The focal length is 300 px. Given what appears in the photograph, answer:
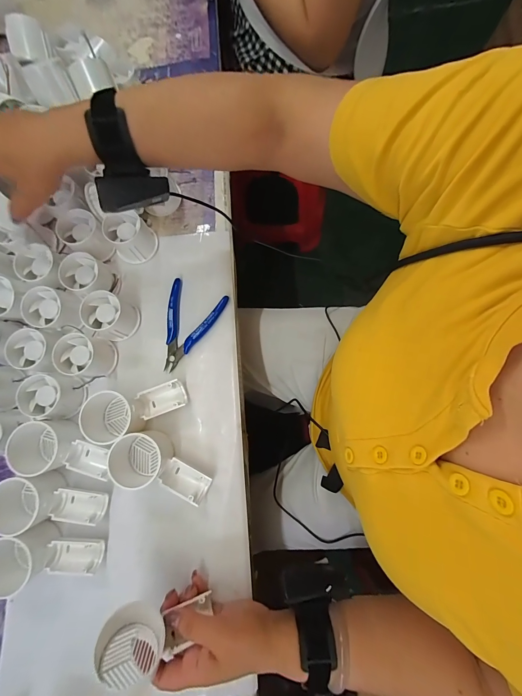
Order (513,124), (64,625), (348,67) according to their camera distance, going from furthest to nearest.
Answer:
(348,67) → (64,625) → (513,124)

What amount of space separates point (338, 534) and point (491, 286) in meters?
0.481

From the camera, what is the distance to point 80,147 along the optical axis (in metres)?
0.280

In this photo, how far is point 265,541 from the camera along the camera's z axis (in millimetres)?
571

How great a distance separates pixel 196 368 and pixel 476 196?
329mm

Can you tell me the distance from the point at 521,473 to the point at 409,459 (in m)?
0.066

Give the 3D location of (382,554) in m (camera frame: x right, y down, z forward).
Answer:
(0.098, 0.167, 0.244)

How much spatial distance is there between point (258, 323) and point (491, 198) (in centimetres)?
41.7

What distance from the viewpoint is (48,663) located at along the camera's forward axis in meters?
0.349

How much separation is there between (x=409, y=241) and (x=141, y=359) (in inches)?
13.27

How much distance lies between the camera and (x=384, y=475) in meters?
0.234

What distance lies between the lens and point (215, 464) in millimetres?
381

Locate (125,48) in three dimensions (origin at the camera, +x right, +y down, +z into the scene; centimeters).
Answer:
(-22.6, -50.1, 50.6)

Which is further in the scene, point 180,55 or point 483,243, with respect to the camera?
point 180,55

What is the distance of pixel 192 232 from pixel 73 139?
0.176 metres

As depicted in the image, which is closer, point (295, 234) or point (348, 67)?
point (348, 67)

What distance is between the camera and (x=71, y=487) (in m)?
0.371

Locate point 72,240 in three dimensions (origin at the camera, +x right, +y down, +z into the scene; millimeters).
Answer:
(-243, -138, 389)

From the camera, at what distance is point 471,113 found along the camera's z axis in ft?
0.552

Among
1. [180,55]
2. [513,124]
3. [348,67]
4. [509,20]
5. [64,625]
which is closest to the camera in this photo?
[513,124]

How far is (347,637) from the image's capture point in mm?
307

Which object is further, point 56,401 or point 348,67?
point 348,67

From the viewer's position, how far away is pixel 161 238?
0.436 metres
